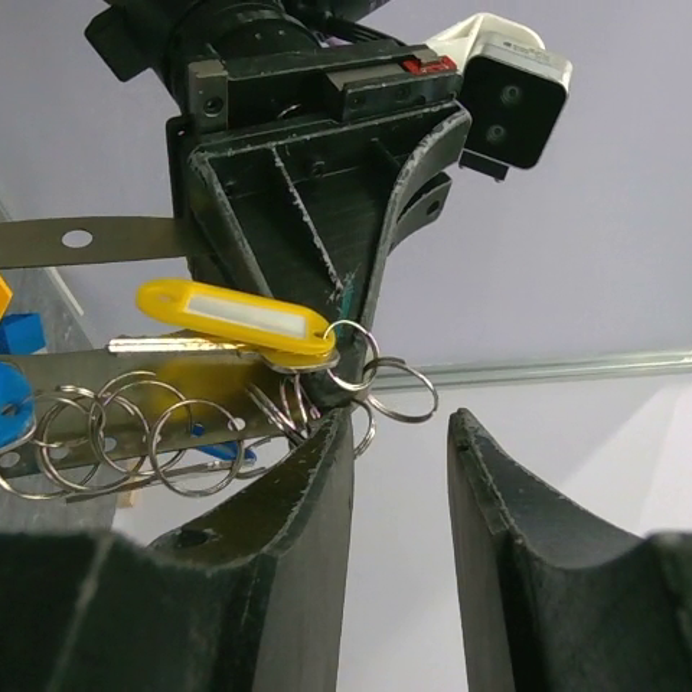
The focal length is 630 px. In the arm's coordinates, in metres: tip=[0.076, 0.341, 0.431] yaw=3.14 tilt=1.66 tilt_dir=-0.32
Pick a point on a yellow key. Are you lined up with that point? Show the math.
Yellow key: pixel (276, 325)
Spot straight below the gripper: (238, 432)
Gap right in the picture ≈ -0.024 m, after correcting for the viewing angle (in raw pixels, the point is right of the landing spot)
Gap up in the picture ≈ -0.007 m, after correcting for the viewing angle (in raw pixels, the point is above the landing spot)
Picture right, in the arm's axes = (cos(yaw), sin(yaw)) = (cos(3.14), sin(3.14)) = (-1.000, 0.002)
Picture up, in the arm's axes = (-sin(yaw), cos(yaw)) = (-0.002, -1.000)
Move = gap right * picture right + gap up * picture up = -0.024 * (-1.000, 0.002) + (-0.007) * (-0.002, -1.000) = (0.024, 0.007) m
Target = tip + move = (0.076, 0.341) + (0.024, 0.007) = (0.100, 0.348) m
Distance to move = sqrt(0.024^2 + 0.007^2) = 0.025 m
Lined up (within 0.02 m)? 0.025 >= 0.02, so no
